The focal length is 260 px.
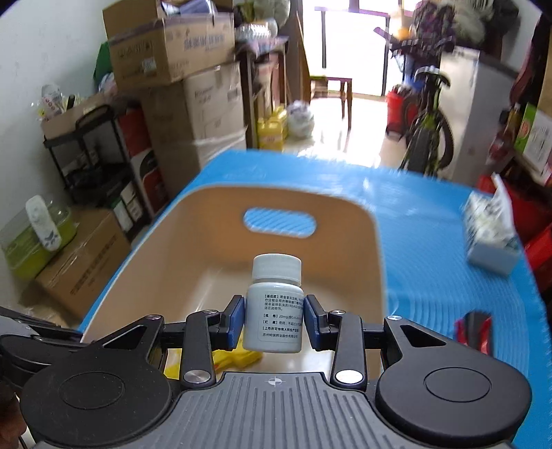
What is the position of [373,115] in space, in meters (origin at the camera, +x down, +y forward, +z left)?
(-1.219, 2.137, -0.946)

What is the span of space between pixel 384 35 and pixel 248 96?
2.495 feet

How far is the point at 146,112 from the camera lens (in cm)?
83.5

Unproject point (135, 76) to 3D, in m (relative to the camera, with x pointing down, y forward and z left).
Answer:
(-0.563, 0.642, 0.471)

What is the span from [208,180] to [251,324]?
1.416 ft

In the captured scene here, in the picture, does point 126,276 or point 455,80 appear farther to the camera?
point 455,80

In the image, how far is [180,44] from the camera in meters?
0.61

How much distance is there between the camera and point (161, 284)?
0.24m

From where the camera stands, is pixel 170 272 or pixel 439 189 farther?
pixel 439 189

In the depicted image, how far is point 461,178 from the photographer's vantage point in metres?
1.20

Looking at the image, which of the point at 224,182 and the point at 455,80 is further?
the point at 455,80

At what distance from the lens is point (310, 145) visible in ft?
5.37

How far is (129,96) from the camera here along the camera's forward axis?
820 mm

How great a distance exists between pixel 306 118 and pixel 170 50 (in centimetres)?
119.3

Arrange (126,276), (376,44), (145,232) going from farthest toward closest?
(376,44) → (145,232) → (126,276)

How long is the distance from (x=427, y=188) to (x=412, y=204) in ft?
0.28

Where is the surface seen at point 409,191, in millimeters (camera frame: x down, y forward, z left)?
(-100, 451, -264)

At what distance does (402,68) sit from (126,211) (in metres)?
1.57

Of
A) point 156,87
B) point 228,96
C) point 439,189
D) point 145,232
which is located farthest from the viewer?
point 145,232

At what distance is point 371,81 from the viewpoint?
8.039ft

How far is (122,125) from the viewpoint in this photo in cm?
81.3

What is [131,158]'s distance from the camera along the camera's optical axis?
0.92 m

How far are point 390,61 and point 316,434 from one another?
3244mm
